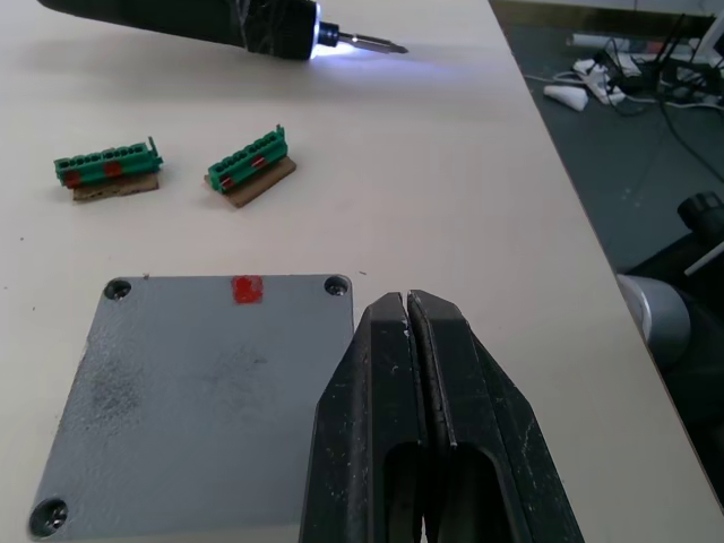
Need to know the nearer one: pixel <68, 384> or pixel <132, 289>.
Pixel <132, 289>
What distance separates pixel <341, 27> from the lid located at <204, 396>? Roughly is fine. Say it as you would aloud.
Eleven inches
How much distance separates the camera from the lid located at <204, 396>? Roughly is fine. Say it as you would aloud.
Four inches
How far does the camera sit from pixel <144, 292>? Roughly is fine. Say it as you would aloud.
Five inches
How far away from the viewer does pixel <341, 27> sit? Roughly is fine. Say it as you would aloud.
Twelve inches
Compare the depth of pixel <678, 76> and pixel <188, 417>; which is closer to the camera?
Pixel <188, 417>
